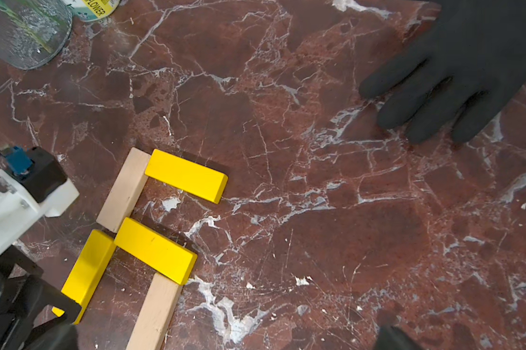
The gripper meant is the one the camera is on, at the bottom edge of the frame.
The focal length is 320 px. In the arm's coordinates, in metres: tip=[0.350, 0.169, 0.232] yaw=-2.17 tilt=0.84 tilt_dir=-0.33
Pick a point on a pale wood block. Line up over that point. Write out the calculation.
Pale wood block: at (160, 301)
Where the gripper would land: (293, 295)
Offset right in the image: about -0.128 m
Offset up in the image: about -0.008 m
Image right, in the arm's axes = (cos(yaw), sin(yaw)) = (cos(-2.17), sin(-2.17)) = (-0.564, -0.826)
Image up, in the arm's axes = (-sin(yaw), cos(yaw)) = (0.826, -0.564)
Move = offset right * image right + offset up * image up = -0.128 * (-0.564, -0.826) + (-0.008) * (0.826, -0.564) = (0.066, 0.110) m
Goal = tip + move = (0.350, 0.169) + (0.066, 0.110) = (0.416, 0.279) m
Distance to move = sqrt(0.066^2 + 0.110^2) = 0.128 m
Lined up to begin with (within 0.02 m)? 0.128 >= 0.02, so no
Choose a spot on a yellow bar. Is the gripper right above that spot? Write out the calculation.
Yellow bar: at (192, 177)
Where the gripper would land: (293, 295)
Offset right in the image: about -0.099 m
Offset up in the image: about 0.109 m
Image right, in the arm's axes = (cos(yaw), sin(yaw)) = (cos(-2.17), sin(-2.17)) = (-0.564, -0.826)
Image up, in the arm's axes = (-sin(yaw), cos(yaw)) = (0.826, -0.564)
Move = offset right * image right + offset up * image up = -0.099 * (-0.564, -0.826) + 0.109 * (0.826, -0.564) = (0.146, 0.020) m
Goal = tip + move = (0.350, 0.169) + (0.146, 0.020) = (0.496, 0.189) m
Distance to move = sqrt(0.146^2 + 0.020^2) = 0.147 m
Lined up (within 0.02 m)? 0.147 >= 0.02, so no
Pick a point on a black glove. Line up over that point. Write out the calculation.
Black glove: at (469, 63)
Where the gripper would land: (293, 295)
Offset right in the image: about 0.172 m
Offset up in the image: about 0.188 m
Image right, in the arm's axes = (cos(yaw), sin(yaw)) = (cos(-2.17), sin(-2.17)) = (-0.564, -0.826)
Image up, in the arm's axes = (-sin(yaw), cos(yaw)) = (0.826, -0.564)
Move = offset right * image right + offset up * image up = 0.172 * (-0.564, -0.826) + 0.188 * (0.826, -0.564) = (0.058, -0.248) m
Goal = tip + move = (0.350, 0.169) + (0.058, -0.248) = (0.408, -0.079) m
Distance to move = sqrt(0.058^2 + (-0.248)^2) = 0.255 m
Lined up to begin with (within 0.02 m)? 0.255 >= 0.02, so no
